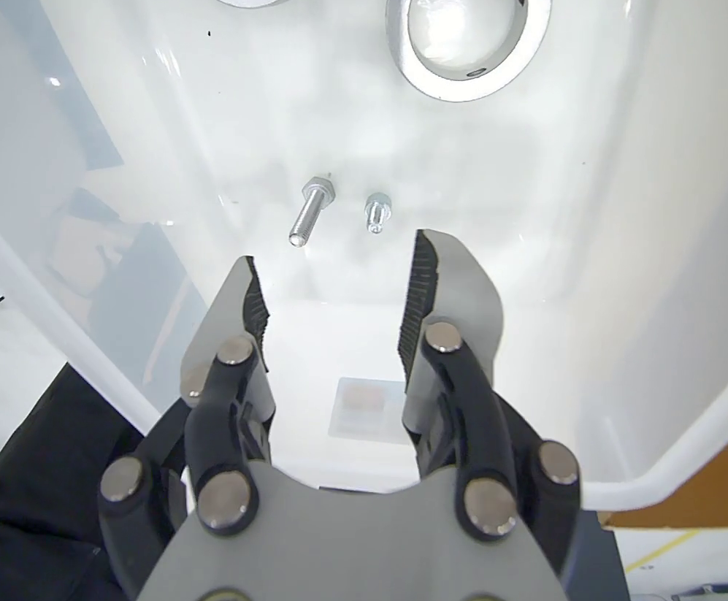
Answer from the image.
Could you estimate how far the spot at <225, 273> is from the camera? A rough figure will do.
The depth is 21 centimeters.

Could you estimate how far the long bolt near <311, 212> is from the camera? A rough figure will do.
The depth is 16 centimeters.

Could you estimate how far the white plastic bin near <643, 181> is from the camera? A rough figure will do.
The depth is 14 centimeters.

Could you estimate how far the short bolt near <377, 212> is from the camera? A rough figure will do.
The depth is 16 centimeters.

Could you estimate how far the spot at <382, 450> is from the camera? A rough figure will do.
The depth is 16 centimeters.

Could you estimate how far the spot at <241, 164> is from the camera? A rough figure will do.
The depth is 16 centimeters.

